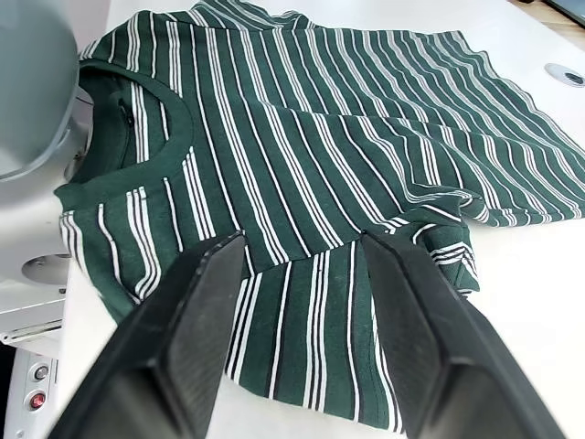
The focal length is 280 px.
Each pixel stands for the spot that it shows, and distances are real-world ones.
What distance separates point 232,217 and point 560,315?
0.739 ft

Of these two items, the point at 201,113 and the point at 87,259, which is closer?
the point at 87,259

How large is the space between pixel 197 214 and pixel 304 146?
0.351 ft

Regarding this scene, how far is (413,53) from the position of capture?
0.358 meters

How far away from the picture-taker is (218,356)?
0.248ft

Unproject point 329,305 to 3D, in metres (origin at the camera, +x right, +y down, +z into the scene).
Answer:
(0.020, 0.040, 0.155)

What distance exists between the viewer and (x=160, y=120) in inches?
8.88

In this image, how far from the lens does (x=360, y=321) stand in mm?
151

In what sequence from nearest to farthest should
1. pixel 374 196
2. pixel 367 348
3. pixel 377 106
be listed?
pixel 367 348 < pixel 374 196 < pixel 377 106

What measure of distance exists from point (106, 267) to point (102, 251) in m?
0.010

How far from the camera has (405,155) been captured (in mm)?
231

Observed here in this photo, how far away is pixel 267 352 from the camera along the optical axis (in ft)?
0.468

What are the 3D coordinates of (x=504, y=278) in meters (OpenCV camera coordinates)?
(0.144, 0.030, 0.191)

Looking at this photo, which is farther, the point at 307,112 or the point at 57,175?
the point at 307,112

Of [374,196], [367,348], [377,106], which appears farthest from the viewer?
[377,106]

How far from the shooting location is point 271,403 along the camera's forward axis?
134 millimetres

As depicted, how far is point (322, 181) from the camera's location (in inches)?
8.28

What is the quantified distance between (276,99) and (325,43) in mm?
145

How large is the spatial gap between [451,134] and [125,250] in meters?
0.285

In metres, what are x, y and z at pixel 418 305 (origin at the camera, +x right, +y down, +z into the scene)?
(0.027, 0.015, 0.059)

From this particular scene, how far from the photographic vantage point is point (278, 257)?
6.74 inches

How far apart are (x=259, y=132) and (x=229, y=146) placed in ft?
0.102

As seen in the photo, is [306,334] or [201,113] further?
[201,113]
